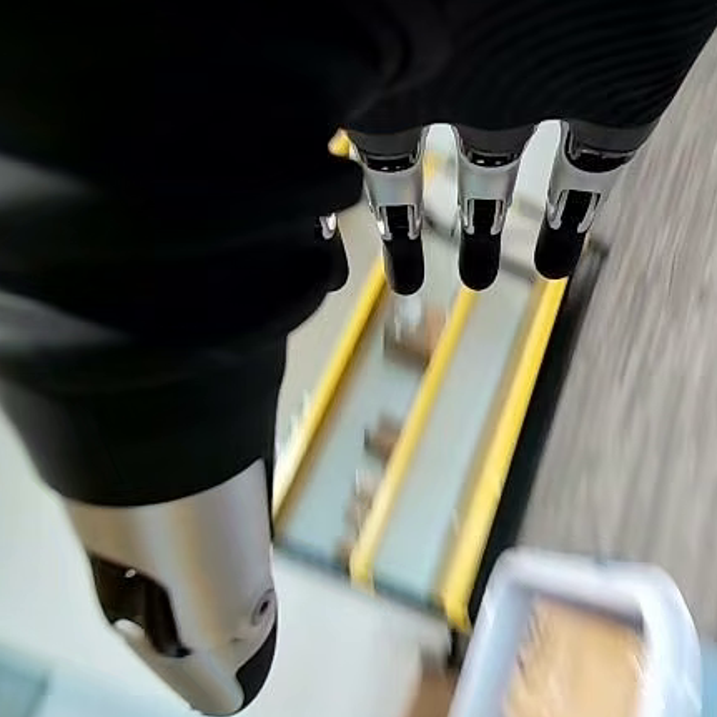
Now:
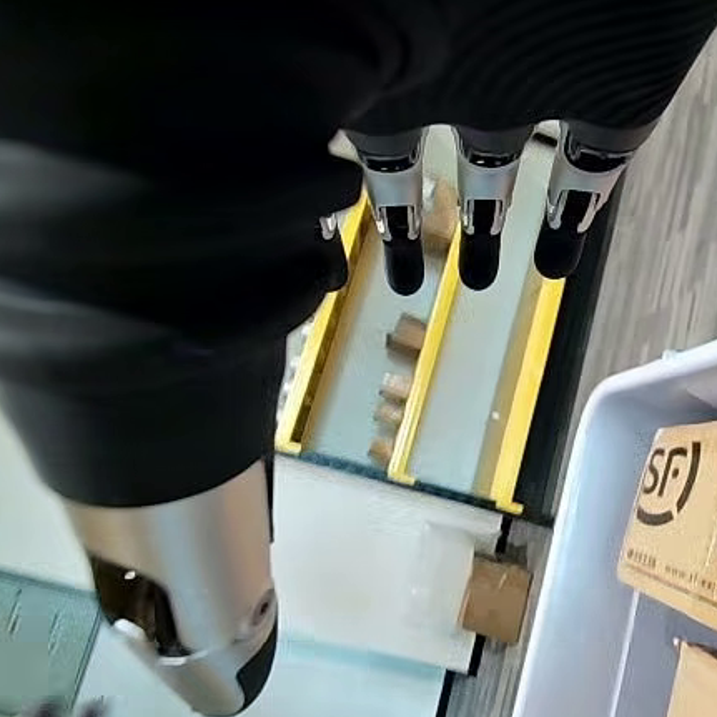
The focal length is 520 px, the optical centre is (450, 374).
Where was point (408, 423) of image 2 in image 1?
[373, 523]
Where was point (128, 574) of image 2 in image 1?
on the gripper
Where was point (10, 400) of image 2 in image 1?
on the gripper
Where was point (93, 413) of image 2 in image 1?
on the gripper
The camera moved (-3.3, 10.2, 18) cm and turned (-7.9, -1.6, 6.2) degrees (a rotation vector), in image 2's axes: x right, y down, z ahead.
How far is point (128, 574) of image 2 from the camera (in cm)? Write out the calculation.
Same point in image 1: it moves with the camera, so can't triangulate
Depth by eye ≈ 9.3 cm
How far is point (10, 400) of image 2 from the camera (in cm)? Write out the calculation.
Same point in image 1: it moves with the camera, so can't triangulate
Depth by eye ≈ 6.3 cm
